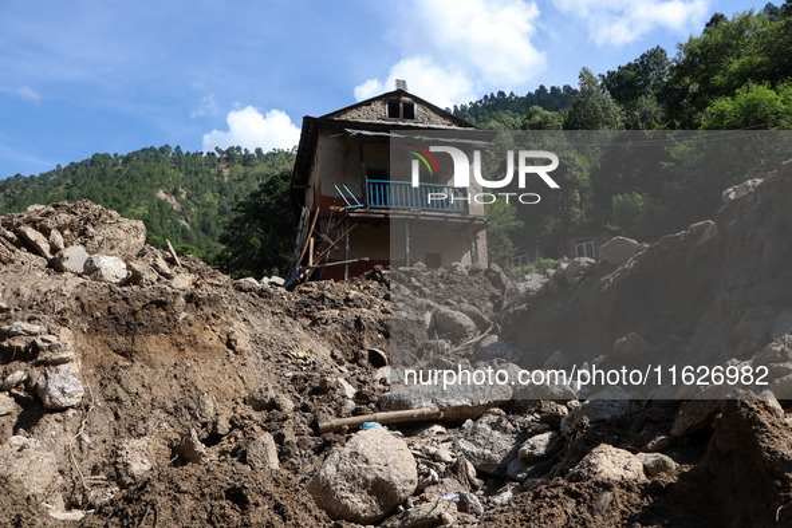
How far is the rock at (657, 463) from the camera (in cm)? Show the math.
Edge pixels: (642, 464), (679, 465)
Actual span ~ 30.0 cm
Span in the image = sqrt((679 - 642)**2 + (465 - 464)**2) = 37 px
Focal length ~ 660 px
Distance = focal length * actual span / span in the image = 660 * 30.0 / 37 = 535.1 cm
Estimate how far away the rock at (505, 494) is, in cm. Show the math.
Edge pixels: (493, 504), (518, 485)
Actual span ~ 28.7 cm
Span in the image = sqrt((518 - 493)**2 + (504 - 485)**2) = 31 px
Distance = focal length * actual span / span in the image = 660 * 28.7 / 31 = 611.0 cm
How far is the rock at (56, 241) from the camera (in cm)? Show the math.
Edge pixels: (51, 229), (60, 251)
Actual span ~ 37.5 cm
Span in the image = sqrt((60 - 51)**2 + (251 - 229)**2) = 24 px
Distance = focal length * actual span / span in the image = 660 * 37.5 / 24 = 1031.2 cm
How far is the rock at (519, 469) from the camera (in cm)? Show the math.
Edge pixels: (507, 465), (530, 475)
Actual span ~ 24.9 cm
Span in the image = sqrt((530 - 507)**2 + (475 - 465)**2) = 25 px
Distance = focal length * actual span / span in the image = 660 * 24.9 / 25 = 657.4 cm
